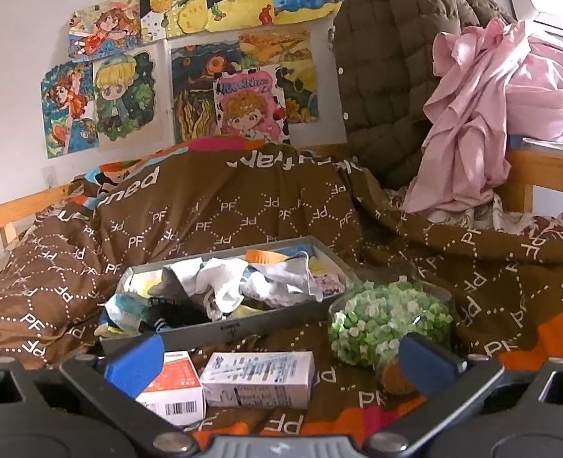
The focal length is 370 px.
* **the spot at <166, 97> camera depth:** 1255 mm
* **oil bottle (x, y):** No oil bottle in this image
* **camera-to-spot at <127, 320> distance:** 457 mm
* **grey tray pixel:** <226, 331>
